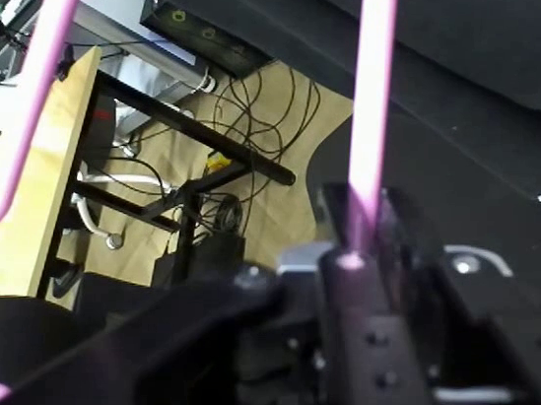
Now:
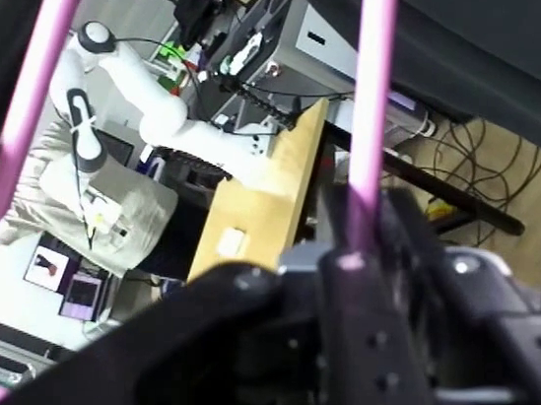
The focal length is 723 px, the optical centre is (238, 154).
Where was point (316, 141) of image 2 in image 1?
[88, 91]
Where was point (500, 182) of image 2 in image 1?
[274, 135]
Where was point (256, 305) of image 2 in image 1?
on the gripper
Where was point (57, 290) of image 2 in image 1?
out of view
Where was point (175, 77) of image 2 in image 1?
out of view
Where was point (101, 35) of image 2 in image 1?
out of view
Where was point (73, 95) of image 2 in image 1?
out of view
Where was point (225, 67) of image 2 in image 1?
out of view
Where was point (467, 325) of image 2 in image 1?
on the gripper
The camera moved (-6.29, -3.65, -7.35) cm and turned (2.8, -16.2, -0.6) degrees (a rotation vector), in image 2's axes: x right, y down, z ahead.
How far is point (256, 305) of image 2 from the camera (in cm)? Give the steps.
Same point in image 1: it moves with the camera, so can't triangulate
Estimated depth ≈ 11.5 cm
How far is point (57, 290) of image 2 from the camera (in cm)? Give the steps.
Same point in image 1: out of view, so can't triangulate
Estimated depth ≈ 455.6 cm
